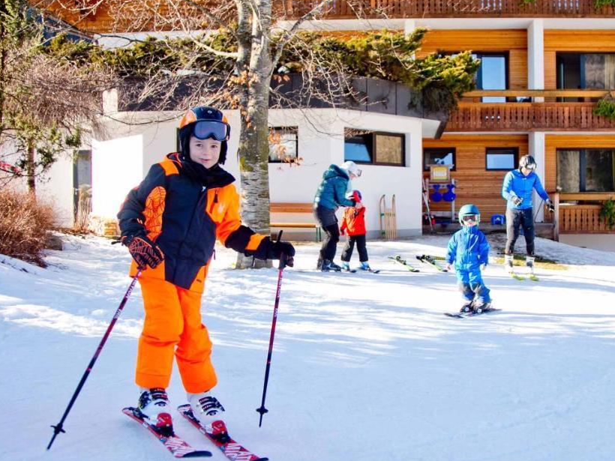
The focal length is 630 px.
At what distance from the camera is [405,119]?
15.9 metres

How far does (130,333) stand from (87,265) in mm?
4643

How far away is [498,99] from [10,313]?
58.3ft

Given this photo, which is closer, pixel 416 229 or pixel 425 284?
pixel 425 284

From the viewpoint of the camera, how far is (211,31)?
40.3 feet

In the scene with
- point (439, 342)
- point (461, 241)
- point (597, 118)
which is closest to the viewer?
point (439, 342)

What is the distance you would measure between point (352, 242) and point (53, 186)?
15.0 metres

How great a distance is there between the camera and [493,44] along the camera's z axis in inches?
823

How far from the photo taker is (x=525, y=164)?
35.0 ft

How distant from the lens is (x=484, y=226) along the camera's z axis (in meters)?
19.2

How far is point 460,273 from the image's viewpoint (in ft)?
23.8

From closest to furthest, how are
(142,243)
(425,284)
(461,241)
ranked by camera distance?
(142,243)
(461,241)
(425,284)

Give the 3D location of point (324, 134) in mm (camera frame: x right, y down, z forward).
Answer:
(404, -2238, 14591)

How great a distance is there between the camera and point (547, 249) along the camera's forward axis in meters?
14.1

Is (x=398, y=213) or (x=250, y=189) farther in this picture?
(x=398, y=213)

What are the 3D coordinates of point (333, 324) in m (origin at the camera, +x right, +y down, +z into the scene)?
(0.28, 0.97, 6.55)

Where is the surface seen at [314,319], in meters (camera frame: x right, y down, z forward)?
(0.09, 0.95, 6.77)

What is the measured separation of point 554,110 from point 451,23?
4.42 metres

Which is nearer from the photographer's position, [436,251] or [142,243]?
[142,243]

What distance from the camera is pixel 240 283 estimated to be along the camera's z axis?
860cm

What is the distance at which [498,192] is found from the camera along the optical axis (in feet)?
69.3

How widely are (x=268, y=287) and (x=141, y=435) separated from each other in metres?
4.97

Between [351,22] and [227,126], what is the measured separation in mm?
16549
